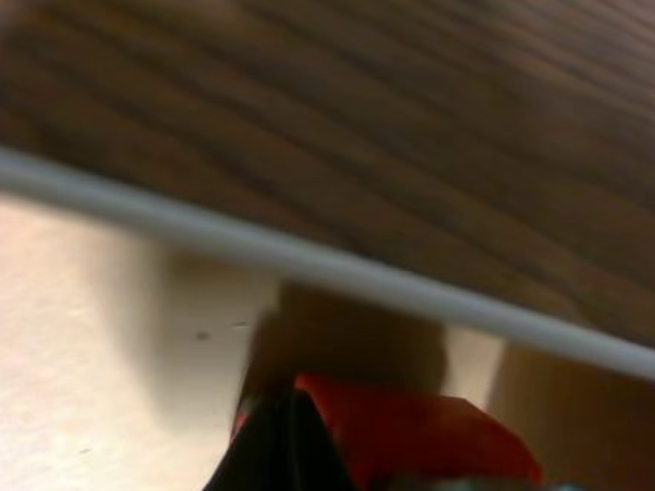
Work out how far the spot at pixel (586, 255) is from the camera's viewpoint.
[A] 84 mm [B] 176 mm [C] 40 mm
B
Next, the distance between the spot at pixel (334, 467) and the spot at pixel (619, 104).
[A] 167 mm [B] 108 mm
A
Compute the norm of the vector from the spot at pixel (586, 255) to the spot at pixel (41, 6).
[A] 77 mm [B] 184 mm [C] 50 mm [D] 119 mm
B
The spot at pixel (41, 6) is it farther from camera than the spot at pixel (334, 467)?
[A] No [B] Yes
B
